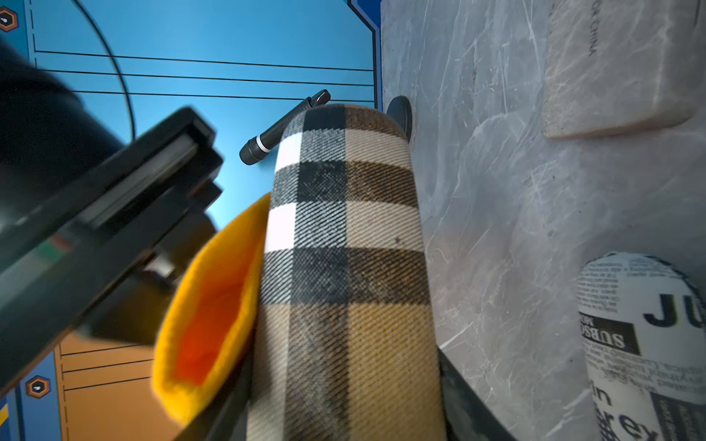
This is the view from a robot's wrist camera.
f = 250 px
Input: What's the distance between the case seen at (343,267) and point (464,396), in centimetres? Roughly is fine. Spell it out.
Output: five centimetres
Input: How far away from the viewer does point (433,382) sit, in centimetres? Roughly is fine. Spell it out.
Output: seven centimetres
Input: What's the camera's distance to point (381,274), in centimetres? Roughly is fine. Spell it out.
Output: seven centimetres
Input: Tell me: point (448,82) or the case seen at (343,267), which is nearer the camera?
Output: the case seen at (343,267)
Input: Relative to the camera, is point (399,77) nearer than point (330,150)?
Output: no
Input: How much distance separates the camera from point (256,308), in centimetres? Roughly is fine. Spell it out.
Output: eight centimetres
